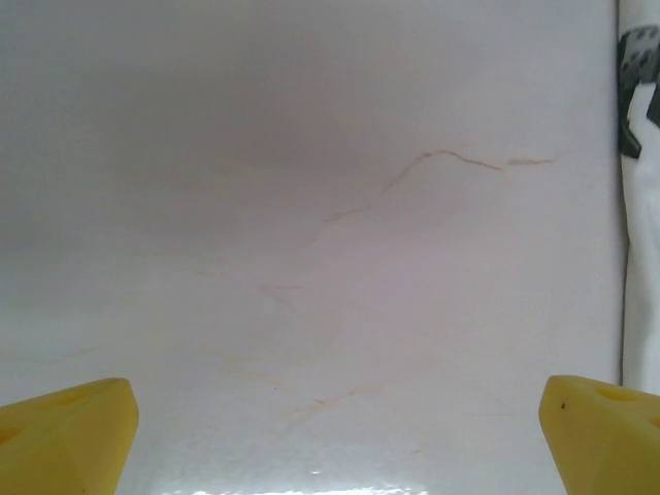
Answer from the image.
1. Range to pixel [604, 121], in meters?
0.204
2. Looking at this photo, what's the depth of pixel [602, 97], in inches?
8.0
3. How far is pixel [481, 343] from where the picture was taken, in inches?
7.2
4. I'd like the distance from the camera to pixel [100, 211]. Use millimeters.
136
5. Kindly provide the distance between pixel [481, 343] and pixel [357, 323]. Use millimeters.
62
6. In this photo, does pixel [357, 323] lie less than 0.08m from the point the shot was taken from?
no
